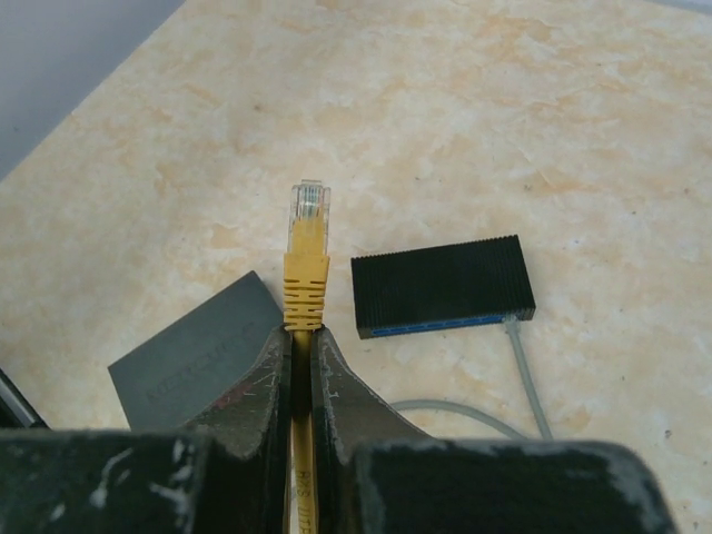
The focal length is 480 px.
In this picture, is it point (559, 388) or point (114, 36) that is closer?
point (559, 388)

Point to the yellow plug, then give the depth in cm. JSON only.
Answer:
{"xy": [306, 229], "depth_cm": 13.7}

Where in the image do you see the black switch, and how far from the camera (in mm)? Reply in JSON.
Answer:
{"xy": [442, 286], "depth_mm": 396}

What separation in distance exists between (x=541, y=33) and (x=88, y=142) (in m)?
0.545

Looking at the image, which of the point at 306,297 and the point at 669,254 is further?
the point at 669,254

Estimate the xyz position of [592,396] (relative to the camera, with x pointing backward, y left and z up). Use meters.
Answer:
(-0.369, -0.175, -0.096)

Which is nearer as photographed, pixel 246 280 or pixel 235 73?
pixel 246 280

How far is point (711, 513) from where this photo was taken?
32.8cm

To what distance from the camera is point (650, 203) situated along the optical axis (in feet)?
1.403

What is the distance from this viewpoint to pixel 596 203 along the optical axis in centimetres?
43.5

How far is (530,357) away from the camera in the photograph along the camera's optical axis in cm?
38.8

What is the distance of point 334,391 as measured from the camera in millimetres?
93

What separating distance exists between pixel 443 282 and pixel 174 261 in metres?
0.270

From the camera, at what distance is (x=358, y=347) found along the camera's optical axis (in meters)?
0.412

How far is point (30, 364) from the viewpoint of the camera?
455mm

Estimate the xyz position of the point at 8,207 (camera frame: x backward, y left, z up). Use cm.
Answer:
(-55.4, 42.6, 7.3)

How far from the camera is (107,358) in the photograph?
444mm

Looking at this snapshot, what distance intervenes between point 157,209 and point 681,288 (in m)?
0.493

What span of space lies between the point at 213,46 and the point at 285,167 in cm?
24.0
